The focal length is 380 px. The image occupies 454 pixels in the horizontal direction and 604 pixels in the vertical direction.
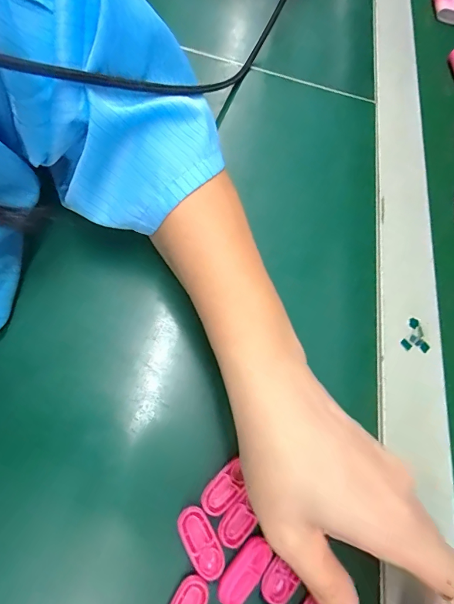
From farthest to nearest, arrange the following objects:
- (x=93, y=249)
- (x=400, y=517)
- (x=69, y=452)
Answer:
(x=69, y=452), (x=93, y=249), (x=400, y=517)

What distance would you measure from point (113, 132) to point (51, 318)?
5.99 inches

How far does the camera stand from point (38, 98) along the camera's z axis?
18.0 centimetres

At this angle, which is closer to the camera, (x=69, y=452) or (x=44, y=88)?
(x=44, y=88)

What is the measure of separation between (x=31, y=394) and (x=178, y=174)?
0.203 meters

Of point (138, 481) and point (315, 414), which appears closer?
point (315, 414)

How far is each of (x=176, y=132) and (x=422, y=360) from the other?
23.3cm

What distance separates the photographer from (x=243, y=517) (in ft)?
0.732

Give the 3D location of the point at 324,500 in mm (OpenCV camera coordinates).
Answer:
(41, 81, 167)

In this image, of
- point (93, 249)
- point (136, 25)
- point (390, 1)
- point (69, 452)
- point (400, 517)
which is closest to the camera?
point (400, 517)

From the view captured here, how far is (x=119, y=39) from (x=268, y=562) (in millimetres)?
284

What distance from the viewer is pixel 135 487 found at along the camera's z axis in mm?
310

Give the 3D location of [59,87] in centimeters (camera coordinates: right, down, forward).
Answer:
(-8.2, -10.6, 18.2)

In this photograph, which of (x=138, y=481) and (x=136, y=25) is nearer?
(x=136, y=25)

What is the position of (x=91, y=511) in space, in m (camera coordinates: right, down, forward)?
(-0.097, 0.149, 0.300)

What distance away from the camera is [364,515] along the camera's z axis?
0.165m

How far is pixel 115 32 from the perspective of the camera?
0.182 meters

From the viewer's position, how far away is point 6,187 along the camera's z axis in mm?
211

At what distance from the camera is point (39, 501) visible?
292 mm

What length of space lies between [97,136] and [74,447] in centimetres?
23.3

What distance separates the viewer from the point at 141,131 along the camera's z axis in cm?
20.5

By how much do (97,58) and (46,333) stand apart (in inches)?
7.54

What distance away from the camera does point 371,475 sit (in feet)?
0.573
